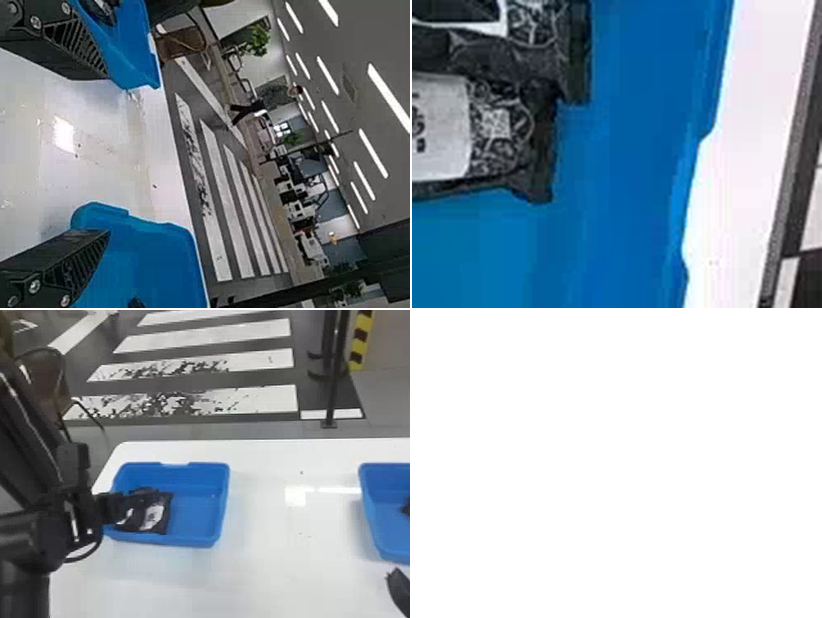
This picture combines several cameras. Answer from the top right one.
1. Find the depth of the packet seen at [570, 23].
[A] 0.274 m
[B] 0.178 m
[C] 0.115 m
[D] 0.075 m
A
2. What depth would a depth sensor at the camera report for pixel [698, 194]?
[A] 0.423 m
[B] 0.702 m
A
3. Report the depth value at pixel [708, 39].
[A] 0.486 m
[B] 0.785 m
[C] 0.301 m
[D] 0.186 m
C
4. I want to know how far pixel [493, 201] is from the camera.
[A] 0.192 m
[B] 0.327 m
B
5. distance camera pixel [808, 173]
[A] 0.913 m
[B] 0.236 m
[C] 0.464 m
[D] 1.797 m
D
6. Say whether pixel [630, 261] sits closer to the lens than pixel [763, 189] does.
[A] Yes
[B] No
A
